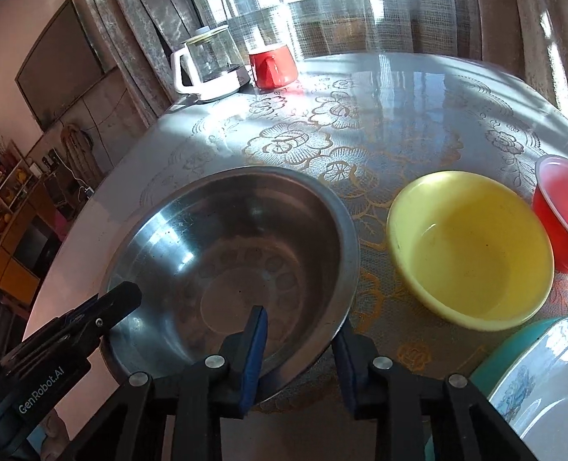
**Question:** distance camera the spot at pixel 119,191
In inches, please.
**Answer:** 14.9 inches.

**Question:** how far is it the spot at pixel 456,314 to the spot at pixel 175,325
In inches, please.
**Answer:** 7.2 inches.

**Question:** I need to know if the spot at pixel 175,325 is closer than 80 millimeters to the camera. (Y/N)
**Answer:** N.

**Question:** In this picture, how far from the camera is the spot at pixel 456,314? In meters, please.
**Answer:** 0.097 meters.

